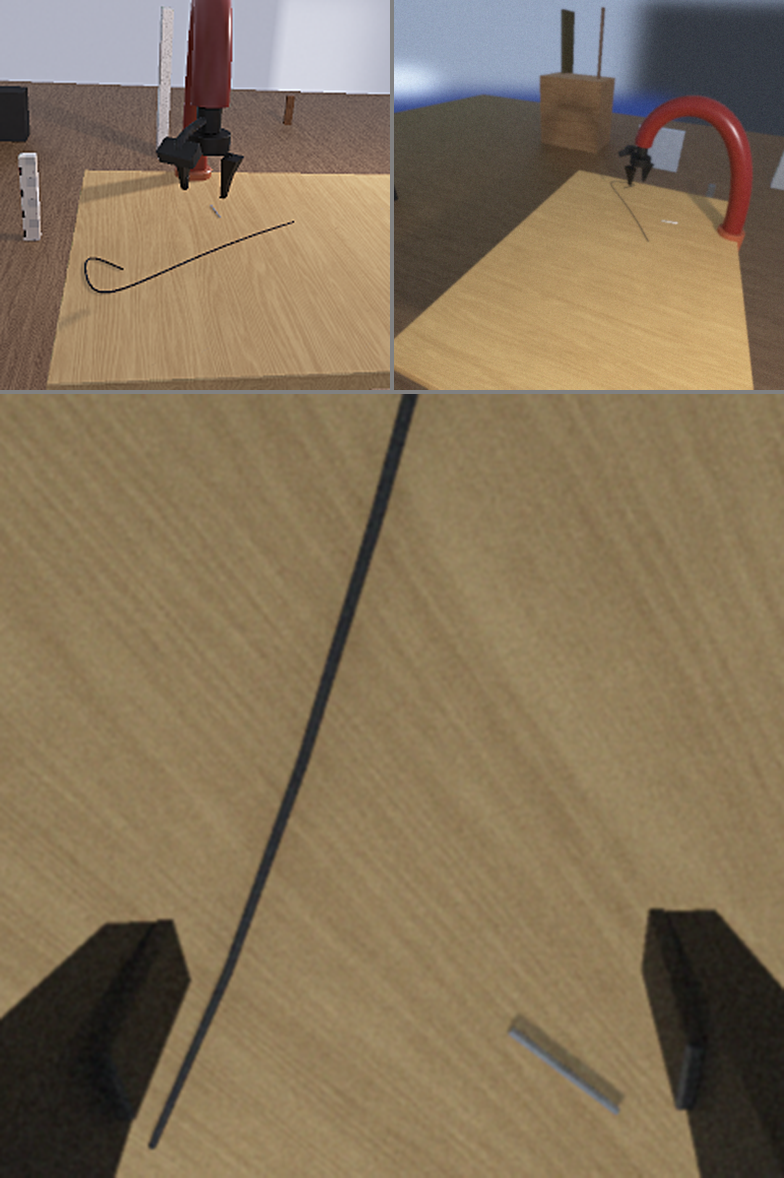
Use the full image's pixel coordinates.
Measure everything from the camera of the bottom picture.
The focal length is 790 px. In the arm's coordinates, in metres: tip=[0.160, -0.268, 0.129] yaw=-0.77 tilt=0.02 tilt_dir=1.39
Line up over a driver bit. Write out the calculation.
Driver bit: pixel (562, 1069)
Where the gripper would land: (443, 656)
Offset right in the picture ≈ 0.035 m
Offset up in the picture ≈ -0.155 m
Picture right, in the arm's axes = (cos(yaw), sin(yaw)) = (cos(-0.77), sin(-0.77)) = (0.718, -0.696)
Picture up, in the arm's axes = (-sin(yaw), cos(yaw)) = (0.696, 0.718)
Move = offset right · picture right + offset up · picture up = 0.035 · (0.718, -0.696) + (-0.155) · (0.696, 0.718) = (-0.083, -0.136) m
Target = tip + move = (0.160, -0.268) + (-0.083, -0.136) = (0.077, -0.404) m
Distance to move = √((-0.083)² + (-0.136)²) = 0.159 m
Lined up before moving (within 0.02 m)? 0.159 ≥ 0.02, so no
